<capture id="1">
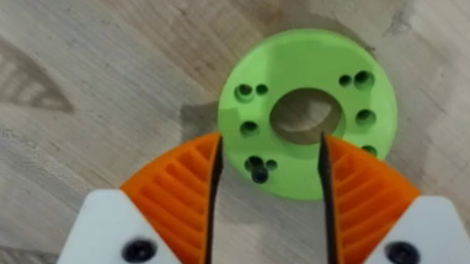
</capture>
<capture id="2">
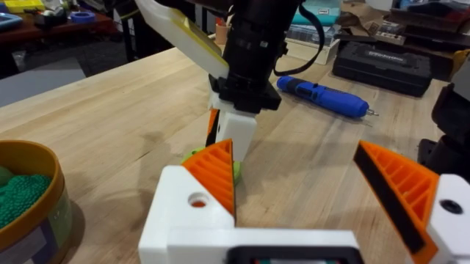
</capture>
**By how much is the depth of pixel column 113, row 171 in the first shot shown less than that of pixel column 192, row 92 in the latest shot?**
0.350 metres

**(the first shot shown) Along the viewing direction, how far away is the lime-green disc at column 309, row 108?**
About 0.241 metres

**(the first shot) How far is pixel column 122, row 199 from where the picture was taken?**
About 0.140 metres

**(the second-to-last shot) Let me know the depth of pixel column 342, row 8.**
About 0.222 metres

